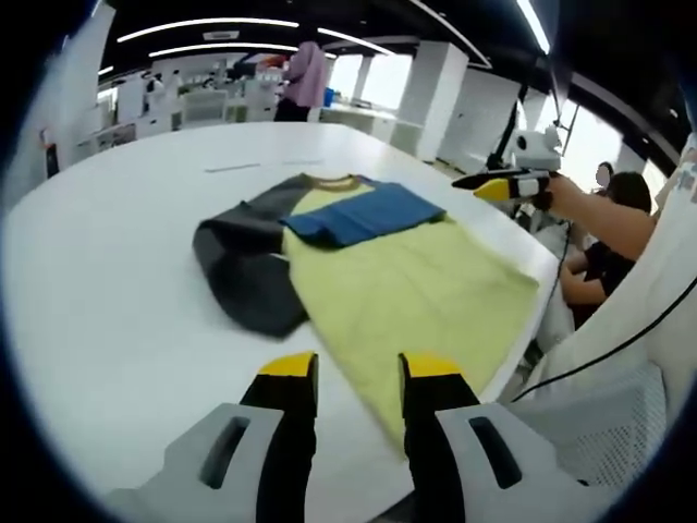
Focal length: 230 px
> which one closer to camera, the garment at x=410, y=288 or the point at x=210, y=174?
the garment at x=410, y=288
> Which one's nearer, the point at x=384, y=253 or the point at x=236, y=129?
the point at x=384, y=253
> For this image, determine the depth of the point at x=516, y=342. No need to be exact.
9 in
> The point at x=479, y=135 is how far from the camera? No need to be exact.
149 in
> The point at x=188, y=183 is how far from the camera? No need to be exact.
13 in
